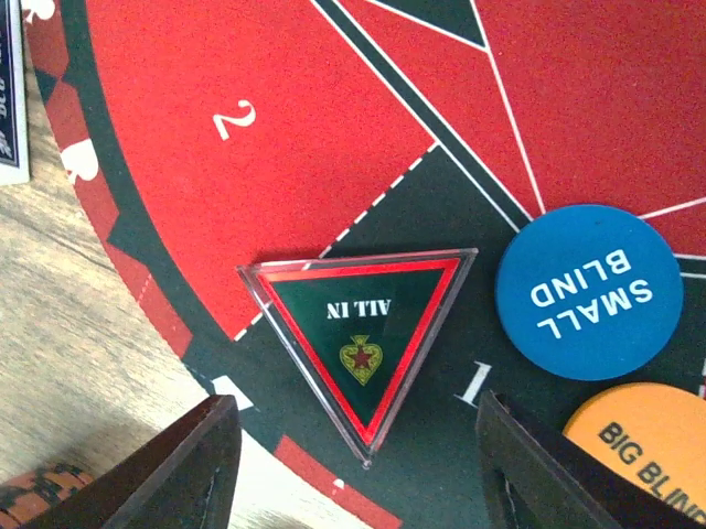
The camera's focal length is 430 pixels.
3D distance between the mat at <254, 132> and the orange disc at <640, 441> (meters): 0.143
the blue disc at <588, 292> camera depth (meters): 0.117
sensor-to-mat distance (meters): 0.137
